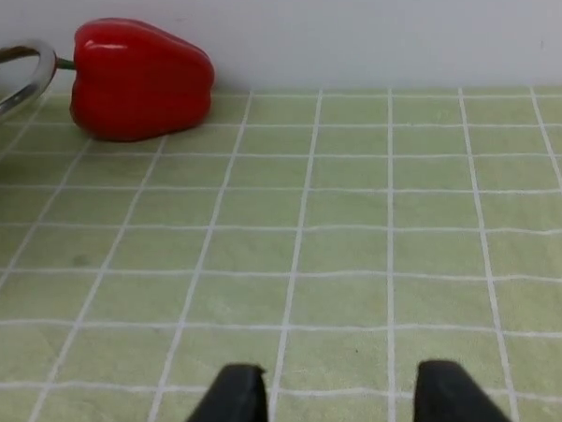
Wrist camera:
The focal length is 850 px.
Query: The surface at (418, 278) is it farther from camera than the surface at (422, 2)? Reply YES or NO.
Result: NO.
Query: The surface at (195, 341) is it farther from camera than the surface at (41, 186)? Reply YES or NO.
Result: NO.
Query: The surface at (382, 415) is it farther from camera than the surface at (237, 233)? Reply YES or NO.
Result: NO.
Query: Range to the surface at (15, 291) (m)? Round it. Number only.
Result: 0.40
